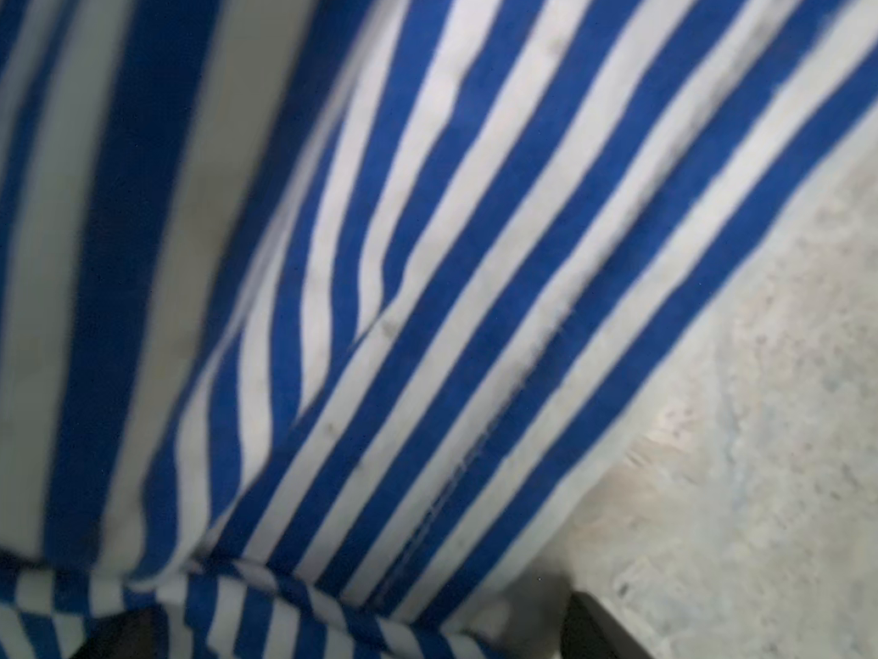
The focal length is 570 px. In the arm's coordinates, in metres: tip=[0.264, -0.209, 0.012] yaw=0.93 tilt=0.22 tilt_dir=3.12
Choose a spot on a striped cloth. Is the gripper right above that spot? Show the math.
Striped cloth: pixel (349, 658)
Going straight down, the gripper lands at: (353, 621)
Error right in the picture: about 0.000 m
Error up in the picture: about -0.004 m
Picture right, in the arm's axes = (cos(yaw), sin(yaw)) = (cos(0.93), sin(0.93)) = (0.598, 0.802)
Picture up, in the arm's axes = (-sin(yaw), cos(yaw)) = (-0.802, 0.598)
Move = error right * picture right + error up * picture up = 0.000 * (0.598, 0.802) + (-0.004) * (-0.802, 0.598) = (0.003, -0.002) m
Target = tip + move = (0.264, -0.209) + (0.003, -0.002) = (0.267, -0.211) m
Length of the move = sqrt(0.003^2 + (-0.002)^2) = 0.004 m
Lined up (within 0.02 m)? 0.004 < 0.02, so yes
